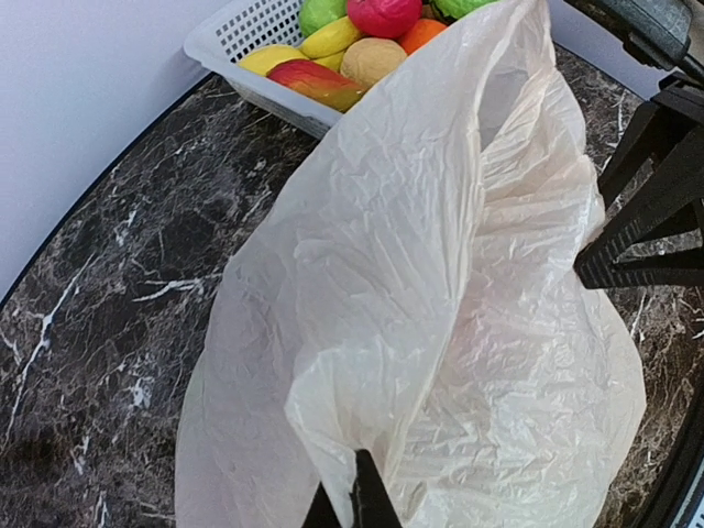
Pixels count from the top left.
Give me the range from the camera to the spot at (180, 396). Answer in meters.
0.31 m or so.
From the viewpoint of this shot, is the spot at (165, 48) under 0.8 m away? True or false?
true
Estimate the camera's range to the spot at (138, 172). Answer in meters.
The spot at (138, 172) sits about 0.40 m away.
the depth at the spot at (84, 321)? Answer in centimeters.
34 cm, roughly.
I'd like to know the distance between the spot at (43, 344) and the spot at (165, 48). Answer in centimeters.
39 cm
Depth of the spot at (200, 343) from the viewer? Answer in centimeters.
Close to 32 cm.
